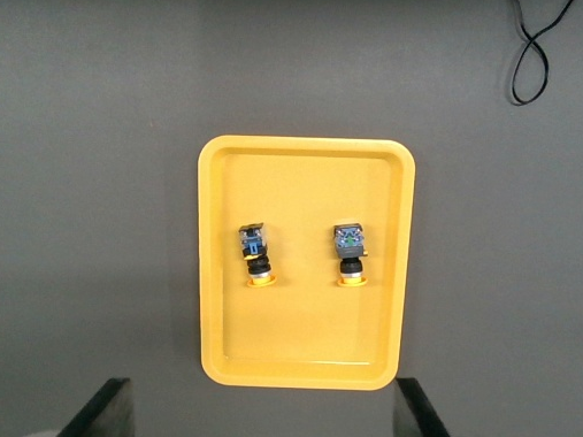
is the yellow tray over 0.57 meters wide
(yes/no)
no
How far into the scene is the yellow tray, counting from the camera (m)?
about 0.62 meters
